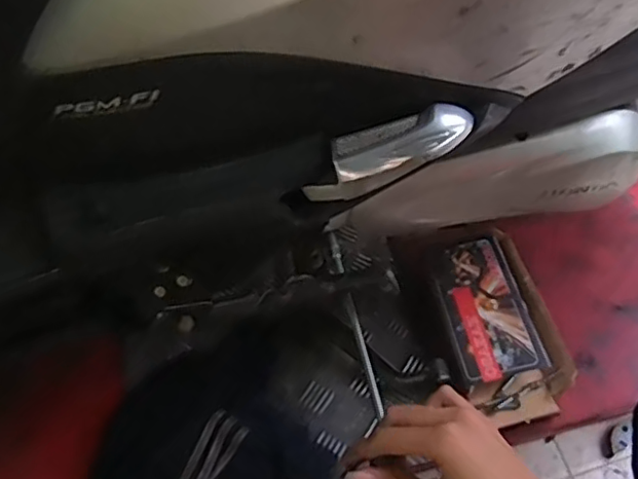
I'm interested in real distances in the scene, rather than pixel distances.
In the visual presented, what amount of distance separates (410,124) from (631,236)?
62.1 cm

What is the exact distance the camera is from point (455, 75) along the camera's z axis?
0.427 meters

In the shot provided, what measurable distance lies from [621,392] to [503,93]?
492mm

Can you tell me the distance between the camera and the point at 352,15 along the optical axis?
0.373 metres

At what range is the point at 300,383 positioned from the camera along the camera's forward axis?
2.802 feet

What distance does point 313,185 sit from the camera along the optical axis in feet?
1.520

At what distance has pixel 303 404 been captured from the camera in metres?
0.812

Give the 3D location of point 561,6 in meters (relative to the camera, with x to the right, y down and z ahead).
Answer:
(0.163, -0.156, 0.393)

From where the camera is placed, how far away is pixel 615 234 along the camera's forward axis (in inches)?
35.68

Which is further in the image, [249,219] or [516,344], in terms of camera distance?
[516,344]

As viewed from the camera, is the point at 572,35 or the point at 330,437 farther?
the point at 330,437

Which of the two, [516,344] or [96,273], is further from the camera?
[516,344]

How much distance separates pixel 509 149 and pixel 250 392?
46.2 cm

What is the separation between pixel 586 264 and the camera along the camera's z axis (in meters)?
0.869

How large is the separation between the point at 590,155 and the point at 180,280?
42.2 centimetres

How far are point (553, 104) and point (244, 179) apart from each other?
300mm

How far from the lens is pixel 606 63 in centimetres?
52.7

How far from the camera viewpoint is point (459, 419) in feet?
1.310

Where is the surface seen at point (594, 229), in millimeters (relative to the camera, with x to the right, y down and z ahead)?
(426, -15, 914)

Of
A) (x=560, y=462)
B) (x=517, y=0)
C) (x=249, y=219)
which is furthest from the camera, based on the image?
(x=560, y=462)

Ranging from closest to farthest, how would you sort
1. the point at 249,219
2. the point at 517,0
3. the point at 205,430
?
the point at 517,0, the point at 249,219, the point at 205,430

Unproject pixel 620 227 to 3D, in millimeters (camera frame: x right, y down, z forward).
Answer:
(468, -18, 915)

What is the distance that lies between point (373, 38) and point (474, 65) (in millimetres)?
82
